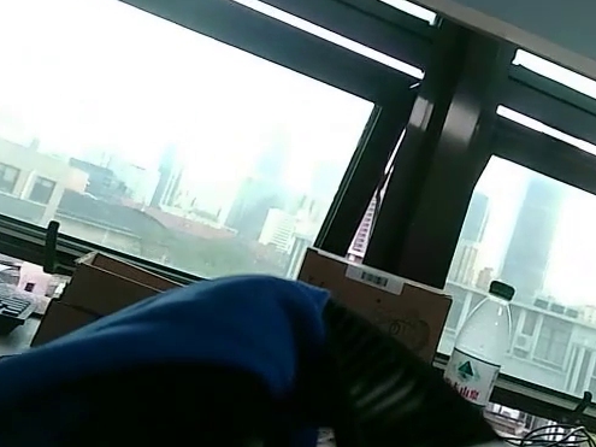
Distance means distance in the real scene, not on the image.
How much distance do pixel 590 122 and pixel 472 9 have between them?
1.237 feet

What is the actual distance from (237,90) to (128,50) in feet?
0.674

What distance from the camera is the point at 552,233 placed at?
1034mm

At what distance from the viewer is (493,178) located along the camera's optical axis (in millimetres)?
1018

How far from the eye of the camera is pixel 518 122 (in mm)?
993

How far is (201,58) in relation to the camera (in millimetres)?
1027

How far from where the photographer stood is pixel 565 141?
100.5 centimetres

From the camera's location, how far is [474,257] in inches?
40.23

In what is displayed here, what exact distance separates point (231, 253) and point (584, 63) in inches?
26.83

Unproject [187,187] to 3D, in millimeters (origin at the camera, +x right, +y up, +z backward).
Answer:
(-202, 66, -1016)

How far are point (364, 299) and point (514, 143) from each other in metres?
0.562

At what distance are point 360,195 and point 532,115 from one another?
0.354m

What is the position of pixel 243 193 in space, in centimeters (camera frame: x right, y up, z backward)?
(-10.0, 5.6, -102.2)

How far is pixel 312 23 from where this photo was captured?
0.991 m

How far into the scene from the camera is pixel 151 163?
3.322ft

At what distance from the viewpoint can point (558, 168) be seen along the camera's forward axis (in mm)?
1004

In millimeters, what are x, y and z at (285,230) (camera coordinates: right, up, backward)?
(-22, -14, -1026)

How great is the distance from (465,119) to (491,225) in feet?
0.913
